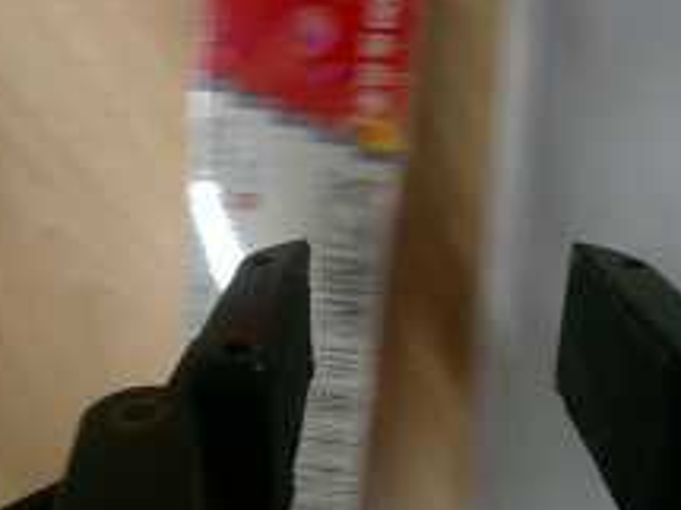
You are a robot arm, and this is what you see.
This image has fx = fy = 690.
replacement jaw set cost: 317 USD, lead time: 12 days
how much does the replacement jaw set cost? The replacement jaw set costs 317 USD.
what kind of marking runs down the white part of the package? Blurry dark printed text
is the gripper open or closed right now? The gripper is open, with a wide gap between its jaws.
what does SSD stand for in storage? Solid-state drive
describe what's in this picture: A blurry close-up shows black gripper jaws over a shiny red and white printed package on a light wood-like surface, with a grey area on the right.
Estimate depth: point (448, 479). approx. 6.4 inches
